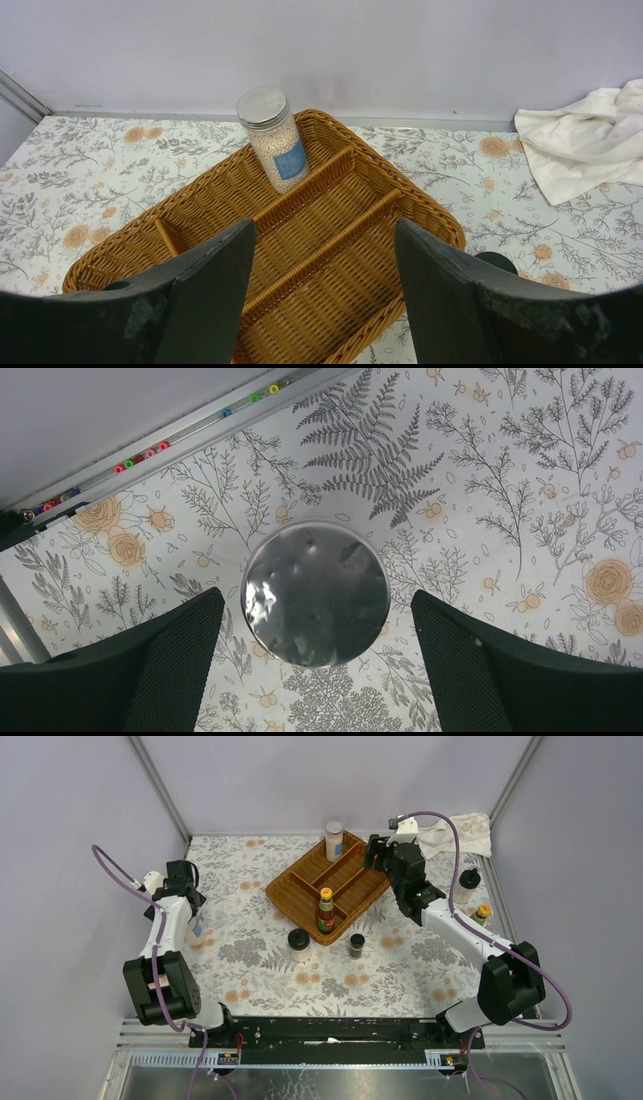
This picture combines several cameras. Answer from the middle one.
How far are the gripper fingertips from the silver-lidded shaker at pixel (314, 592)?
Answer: I'd put it at 3.0 cm.
